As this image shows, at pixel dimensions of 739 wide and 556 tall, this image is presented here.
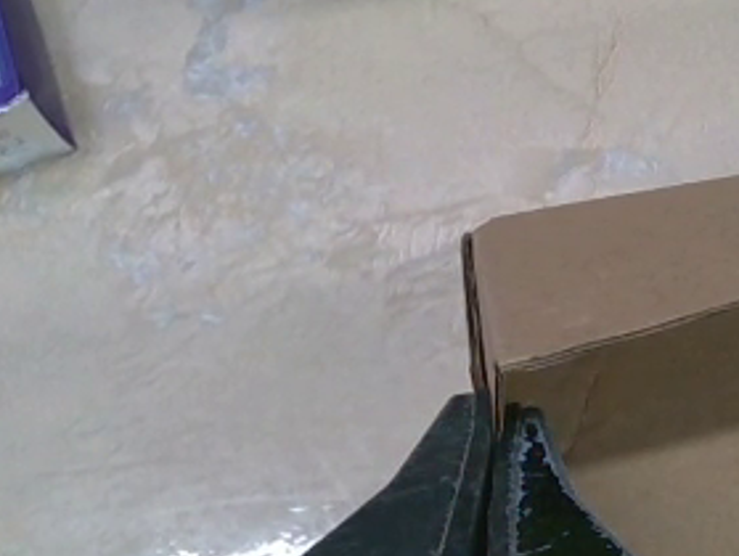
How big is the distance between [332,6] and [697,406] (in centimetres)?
28.4

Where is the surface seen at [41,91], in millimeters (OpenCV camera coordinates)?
(-114, -66, 388)

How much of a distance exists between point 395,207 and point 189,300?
7.9 centimetres

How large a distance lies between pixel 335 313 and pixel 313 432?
0.138 ft

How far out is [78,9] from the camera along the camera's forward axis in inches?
16.79

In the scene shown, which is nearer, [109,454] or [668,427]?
[668,427]

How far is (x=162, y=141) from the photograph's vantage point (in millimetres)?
401

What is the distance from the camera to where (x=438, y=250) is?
0.370m

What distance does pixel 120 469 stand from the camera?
36.1cm

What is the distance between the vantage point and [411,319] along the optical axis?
36.3 cm

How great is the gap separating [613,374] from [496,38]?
25.1 centimetres

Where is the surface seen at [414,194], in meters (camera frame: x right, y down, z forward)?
(0.017, -0.030, 0.378)

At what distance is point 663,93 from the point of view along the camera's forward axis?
0.377 meters

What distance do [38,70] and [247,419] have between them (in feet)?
0.491

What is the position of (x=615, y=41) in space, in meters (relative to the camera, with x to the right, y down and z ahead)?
(0.095, -0.092, 0.387)

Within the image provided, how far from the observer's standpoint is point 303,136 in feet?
1.288

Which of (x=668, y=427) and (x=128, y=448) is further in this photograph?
(x=128, y=448)

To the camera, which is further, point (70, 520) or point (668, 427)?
point (70, 520)

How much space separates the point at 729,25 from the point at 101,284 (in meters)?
0.252

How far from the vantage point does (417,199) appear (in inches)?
14.86

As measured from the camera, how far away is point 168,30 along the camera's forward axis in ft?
1.369
